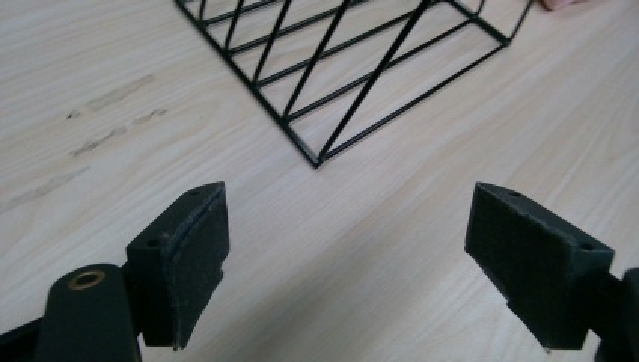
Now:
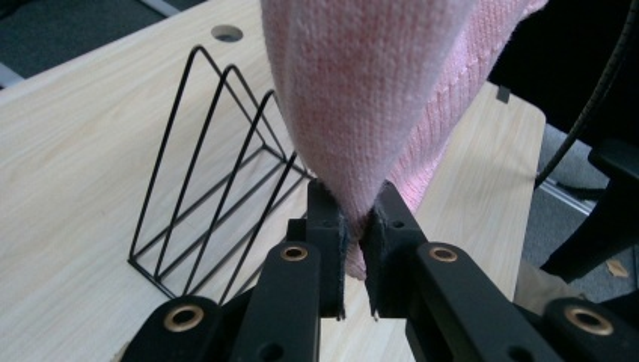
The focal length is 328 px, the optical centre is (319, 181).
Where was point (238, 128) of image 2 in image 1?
out of view
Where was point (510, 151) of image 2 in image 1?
out of view
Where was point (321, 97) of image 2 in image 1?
out of view
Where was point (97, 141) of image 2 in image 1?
out of view
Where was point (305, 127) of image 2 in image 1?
moved
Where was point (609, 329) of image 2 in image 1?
on the gripper
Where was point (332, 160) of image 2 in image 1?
moved
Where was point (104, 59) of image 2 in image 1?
out of view
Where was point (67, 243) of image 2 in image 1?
out of view
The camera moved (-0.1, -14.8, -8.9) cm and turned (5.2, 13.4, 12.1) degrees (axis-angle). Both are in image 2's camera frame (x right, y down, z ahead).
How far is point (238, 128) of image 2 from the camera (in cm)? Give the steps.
Match in image 1: out of view, so can't triangulate
Depth by eye ≈ 41.3 cm
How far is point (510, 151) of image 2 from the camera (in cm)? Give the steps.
Match in image 1: out of view, so can't triangulate
Depth by eye ≈ 50.2 cm
